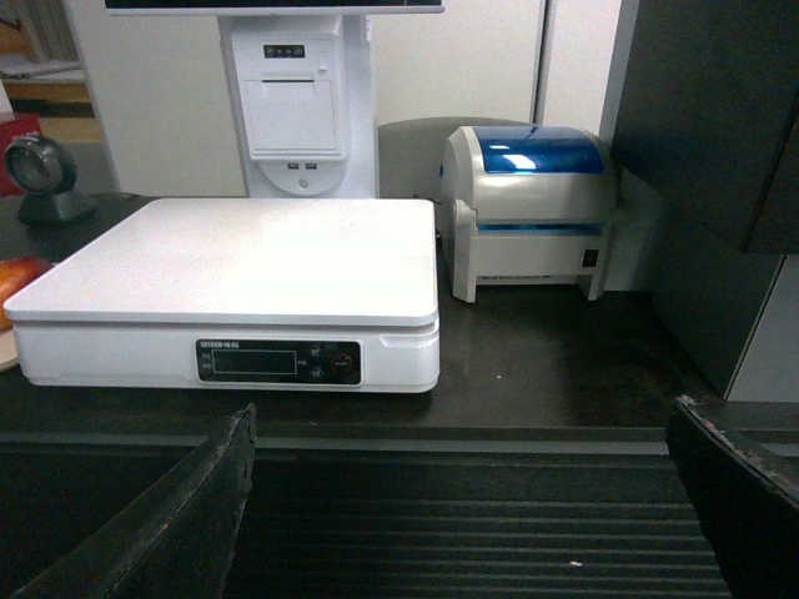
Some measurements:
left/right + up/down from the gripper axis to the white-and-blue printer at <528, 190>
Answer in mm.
right: 105 millimetres / down: 81 millimetres

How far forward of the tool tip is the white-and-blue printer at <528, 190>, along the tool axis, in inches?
about 16.9 inches

